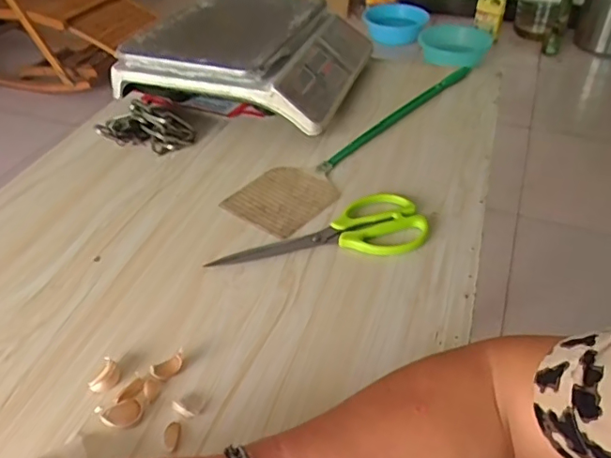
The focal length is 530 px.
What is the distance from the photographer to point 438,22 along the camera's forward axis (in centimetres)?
222.3

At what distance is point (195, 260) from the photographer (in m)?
0.578

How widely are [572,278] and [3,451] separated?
1647mm

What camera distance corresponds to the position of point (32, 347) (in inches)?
19.52

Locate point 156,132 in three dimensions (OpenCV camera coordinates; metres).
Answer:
(-0.204, -0.132, 0.739)

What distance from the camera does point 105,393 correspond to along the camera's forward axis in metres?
0.456

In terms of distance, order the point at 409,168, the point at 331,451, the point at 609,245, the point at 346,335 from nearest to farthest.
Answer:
the point at 331,451
the point at 346,335
the point at 409,168
the point at 609,245

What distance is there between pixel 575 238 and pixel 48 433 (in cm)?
160.5

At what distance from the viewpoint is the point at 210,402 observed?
0.451 meters

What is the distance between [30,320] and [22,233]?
14.8 cm

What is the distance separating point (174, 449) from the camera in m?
0.415

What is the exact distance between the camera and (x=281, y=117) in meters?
0.754

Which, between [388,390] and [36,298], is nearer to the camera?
[388,390]

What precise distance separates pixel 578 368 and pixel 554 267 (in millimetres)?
1488

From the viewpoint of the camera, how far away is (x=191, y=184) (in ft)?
2.296

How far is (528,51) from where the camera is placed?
2392 millimetres

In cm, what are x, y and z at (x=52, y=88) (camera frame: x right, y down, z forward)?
(-104.1, -57.7, 222.8)

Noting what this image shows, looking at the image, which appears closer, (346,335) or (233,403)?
(233,403)

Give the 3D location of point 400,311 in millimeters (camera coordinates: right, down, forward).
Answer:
(93, 81, 524)

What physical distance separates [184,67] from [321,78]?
197 millimetres

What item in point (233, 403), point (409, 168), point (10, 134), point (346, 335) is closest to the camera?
point (233, 403)

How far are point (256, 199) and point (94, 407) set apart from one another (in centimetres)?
30.1

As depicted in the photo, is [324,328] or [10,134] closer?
[324,328]
